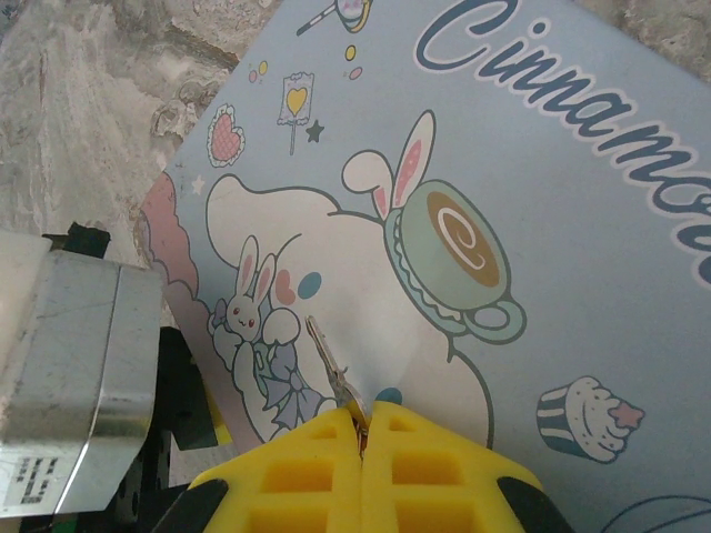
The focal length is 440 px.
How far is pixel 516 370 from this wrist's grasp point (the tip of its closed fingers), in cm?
3.5

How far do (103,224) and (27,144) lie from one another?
15.9 cm

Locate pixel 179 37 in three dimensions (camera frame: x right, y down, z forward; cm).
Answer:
(-11.5, -14.9, 27.8)

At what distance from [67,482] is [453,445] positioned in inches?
2.64

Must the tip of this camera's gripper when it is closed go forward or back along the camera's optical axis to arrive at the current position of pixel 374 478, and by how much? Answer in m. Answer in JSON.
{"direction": "back", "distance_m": 0.029}

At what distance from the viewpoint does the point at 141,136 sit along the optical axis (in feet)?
0.941

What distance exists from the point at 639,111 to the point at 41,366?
116 mm

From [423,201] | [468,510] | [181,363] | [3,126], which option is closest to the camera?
[468,510]

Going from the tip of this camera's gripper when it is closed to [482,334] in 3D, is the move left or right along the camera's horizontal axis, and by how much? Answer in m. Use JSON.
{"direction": "right", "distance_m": 0.026}

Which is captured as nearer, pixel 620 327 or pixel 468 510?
pixel 468 510

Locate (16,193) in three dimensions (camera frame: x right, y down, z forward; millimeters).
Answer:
(-299, -64, 377)

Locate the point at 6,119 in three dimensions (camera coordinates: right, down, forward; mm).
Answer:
(-332, -140, 406)

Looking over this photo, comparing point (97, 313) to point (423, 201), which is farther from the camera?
point (423, 201)

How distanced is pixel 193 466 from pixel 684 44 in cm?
27.5

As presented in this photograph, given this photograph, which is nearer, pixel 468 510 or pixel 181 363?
pixel 468 510

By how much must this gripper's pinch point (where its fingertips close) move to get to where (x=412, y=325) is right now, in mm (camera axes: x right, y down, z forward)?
(12, -21, 12)

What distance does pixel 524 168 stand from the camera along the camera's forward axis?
95 mm

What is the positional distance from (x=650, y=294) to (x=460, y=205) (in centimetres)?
4.2

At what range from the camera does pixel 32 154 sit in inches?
14.51

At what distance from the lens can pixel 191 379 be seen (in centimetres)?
14.7

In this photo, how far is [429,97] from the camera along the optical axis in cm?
11.1

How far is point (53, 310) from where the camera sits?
7.5 centimetres

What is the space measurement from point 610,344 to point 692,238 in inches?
0.92

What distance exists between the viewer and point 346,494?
6.0 centimetres

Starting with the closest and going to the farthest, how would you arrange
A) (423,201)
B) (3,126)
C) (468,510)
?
(468,510)
(423,201)
(3,126)

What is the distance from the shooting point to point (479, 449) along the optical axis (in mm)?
72

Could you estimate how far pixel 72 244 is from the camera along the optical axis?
0.303ft
